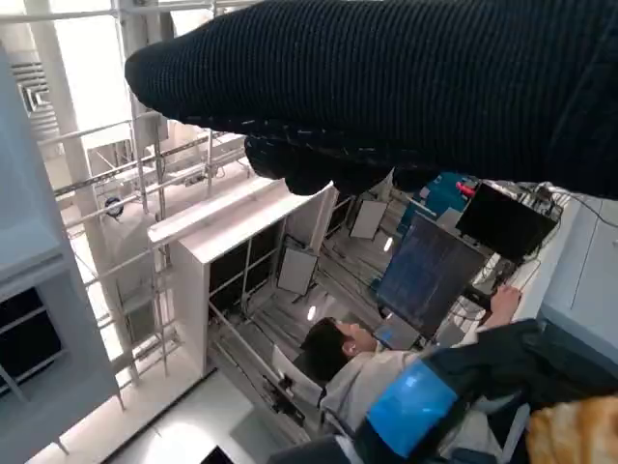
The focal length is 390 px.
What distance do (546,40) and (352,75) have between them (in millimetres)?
29

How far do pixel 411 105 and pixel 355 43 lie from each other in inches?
0.57

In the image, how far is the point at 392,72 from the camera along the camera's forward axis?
0.065 m

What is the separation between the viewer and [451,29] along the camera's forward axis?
0.060 meters

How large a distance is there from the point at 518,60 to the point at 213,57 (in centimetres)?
5.4

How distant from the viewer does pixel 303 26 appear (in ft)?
0.228

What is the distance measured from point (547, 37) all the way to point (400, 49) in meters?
0.021

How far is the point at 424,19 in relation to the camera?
2.47 inches

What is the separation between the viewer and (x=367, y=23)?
0.067m

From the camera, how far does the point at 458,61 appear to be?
0.198ft

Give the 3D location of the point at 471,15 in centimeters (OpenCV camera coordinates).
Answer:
(2.5, -3.3, 6.0)

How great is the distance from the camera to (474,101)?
61mm

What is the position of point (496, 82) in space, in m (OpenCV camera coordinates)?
(0.029, -0.023, 0.059)

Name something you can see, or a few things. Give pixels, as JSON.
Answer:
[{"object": "person", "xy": [372, 373]}, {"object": "monitor", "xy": [426, 275]}]

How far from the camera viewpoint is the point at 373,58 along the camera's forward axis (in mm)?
66
